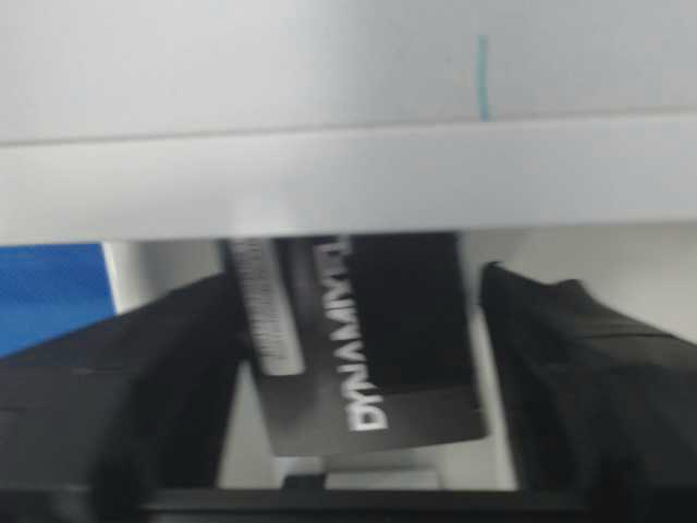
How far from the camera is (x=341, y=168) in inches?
3.88

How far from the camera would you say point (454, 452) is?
211 mm

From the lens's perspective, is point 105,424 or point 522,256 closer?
point 105,424

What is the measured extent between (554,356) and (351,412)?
45 mm

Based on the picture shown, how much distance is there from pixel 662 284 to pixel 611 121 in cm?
10.8

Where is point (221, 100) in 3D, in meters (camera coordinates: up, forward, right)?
(0.023, 0.097, -0.017)

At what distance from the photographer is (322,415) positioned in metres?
0.141

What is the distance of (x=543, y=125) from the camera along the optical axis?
0.094 meters

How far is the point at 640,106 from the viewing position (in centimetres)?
9.2

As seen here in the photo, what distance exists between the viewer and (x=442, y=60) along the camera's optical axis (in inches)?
3.62

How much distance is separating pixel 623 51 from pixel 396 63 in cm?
2.9

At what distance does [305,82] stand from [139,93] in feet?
0.076

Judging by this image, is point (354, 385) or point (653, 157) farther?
point (354, 385)

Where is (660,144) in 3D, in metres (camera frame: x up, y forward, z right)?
(0.017, 0.093, 0.042)

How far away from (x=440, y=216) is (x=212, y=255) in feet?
0.308

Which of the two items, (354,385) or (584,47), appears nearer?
(584,47)

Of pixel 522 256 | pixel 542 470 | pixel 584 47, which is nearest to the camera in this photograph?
pixel 584 47

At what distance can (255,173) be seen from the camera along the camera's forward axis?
10.0 cm

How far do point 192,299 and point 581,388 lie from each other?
2.70 inches

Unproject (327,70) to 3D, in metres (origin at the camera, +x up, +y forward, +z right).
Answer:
(0.027, 0.094, -0.002)

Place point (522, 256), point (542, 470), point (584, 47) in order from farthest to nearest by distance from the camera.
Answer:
point (522, 256) → point (542, 470) → point (584, 47)

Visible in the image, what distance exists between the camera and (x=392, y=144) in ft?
0.317

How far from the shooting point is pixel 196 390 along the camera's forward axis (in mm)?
132
